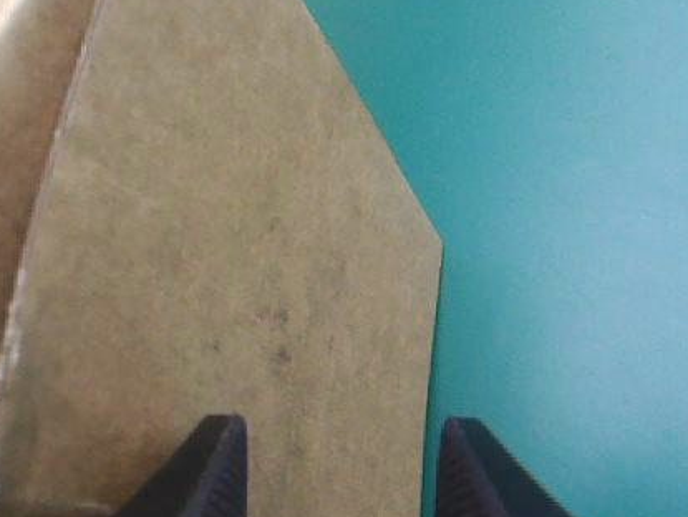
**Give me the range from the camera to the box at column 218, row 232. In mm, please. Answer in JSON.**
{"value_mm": 135}

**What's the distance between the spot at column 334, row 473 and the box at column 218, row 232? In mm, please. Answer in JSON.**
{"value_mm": 74}

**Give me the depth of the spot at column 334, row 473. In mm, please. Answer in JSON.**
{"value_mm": 183}

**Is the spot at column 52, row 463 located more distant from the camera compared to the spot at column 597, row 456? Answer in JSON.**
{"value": false}

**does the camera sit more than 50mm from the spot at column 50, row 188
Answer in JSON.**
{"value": true}

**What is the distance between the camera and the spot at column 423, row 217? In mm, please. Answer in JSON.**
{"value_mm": 255}

